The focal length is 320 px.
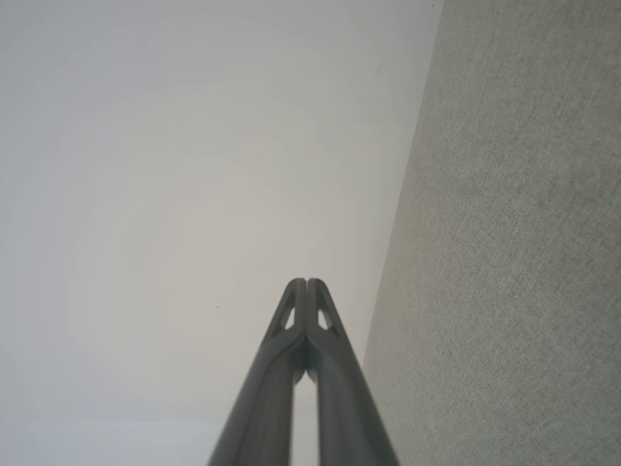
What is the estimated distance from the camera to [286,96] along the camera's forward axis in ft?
1.575

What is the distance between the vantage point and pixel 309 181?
1.772 feet

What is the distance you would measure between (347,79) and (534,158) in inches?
14.89

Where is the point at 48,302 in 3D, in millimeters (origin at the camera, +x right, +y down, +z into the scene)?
(-500, 133, 585)

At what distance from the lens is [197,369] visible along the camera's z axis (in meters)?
0.700

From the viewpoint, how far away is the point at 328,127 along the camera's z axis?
1.665 feet

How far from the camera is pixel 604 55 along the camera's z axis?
0.126 m

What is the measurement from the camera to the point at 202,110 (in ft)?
1.558

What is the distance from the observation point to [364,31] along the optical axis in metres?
0.458

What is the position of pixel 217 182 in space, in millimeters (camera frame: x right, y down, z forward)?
(-153, -83, 525)

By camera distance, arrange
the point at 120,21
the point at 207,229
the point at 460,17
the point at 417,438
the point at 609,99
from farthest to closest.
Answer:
the point at 207,229 → the point at 120,21 → the point at 417,438 → the point at 460,17 → the point at 609,99

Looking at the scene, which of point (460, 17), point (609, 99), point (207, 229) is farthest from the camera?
point (207, 229)

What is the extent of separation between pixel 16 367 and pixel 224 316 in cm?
46.1

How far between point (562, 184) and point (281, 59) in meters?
0.418

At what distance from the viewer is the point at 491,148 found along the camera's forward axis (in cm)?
20.1

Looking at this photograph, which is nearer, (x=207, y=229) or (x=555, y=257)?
(x=555, y=257)

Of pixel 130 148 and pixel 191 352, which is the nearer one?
pixel 130 148

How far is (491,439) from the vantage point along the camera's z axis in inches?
7.89

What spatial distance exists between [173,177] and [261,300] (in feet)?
0.945

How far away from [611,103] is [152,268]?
624mm

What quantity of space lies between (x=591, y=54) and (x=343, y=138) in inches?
15.68

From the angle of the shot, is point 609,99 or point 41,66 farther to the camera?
point 41,66

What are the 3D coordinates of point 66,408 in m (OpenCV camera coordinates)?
(-0.563, 0.405, 0.704)
